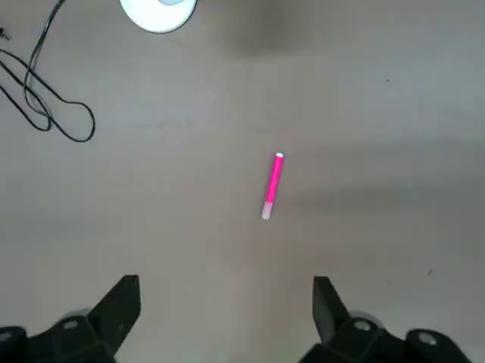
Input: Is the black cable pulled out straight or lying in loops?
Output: The black cable is lying in loose loops.
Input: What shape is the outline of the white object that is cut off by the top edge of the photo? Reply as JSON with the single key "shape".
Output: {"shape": "round"}
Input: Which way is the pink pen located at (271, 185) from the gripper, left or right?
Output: right
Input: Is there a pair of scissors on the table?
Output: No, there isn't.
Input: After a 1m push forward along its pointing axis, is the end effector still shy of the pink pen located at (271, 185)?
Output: nope
